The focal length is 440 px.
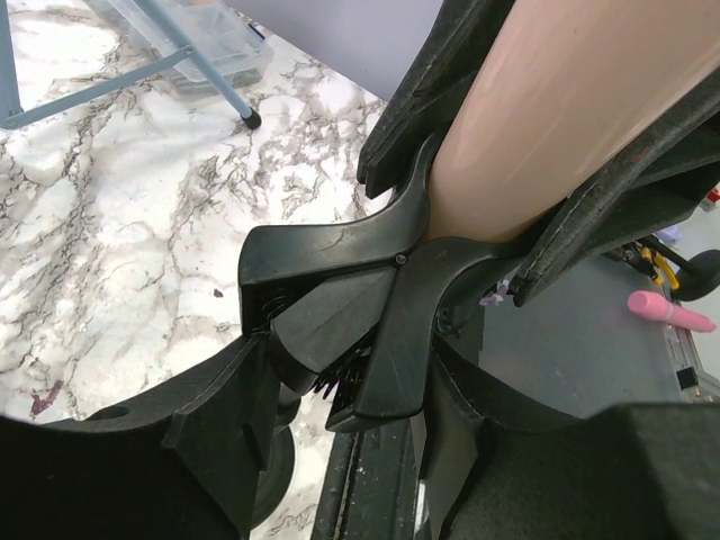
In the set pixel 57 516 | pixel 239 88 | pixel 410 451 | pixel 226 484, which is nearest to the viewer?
pixel 57 516

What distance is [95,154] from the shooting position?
1.336ft

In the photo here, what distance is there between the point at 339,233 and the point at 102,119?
1.409ft

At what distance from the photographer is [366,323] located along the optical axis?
4.29 inches

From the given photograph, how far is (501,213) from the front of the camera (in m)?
0.108

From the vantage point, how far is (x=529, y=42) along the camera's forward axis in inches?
3.28

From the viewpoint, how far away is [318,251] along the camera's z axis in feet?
0.367

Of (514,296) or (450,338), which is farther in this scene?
(450,338)

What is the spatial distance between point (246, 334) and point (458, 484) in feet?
0.235

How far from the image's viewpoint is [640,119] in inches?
3.41

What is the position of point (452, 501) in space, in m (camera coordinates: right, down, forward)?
(0.016, 0.041, 0.080)

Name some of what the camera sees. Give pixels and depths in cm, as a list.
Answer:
- black spring clip (371, 259): 11.3 cm

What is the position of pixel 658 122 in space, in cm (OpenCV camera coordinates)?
(6.2, -3.2, 9.2)

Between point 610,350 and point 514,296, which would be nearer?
point 514,296

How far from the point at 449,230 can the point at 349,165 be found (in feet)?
1.574

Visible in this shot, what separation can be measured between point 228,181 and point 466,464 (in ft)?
1.470

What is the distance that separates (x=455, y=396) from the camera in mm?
84

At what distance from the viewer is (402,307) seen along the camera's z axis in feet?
0.357
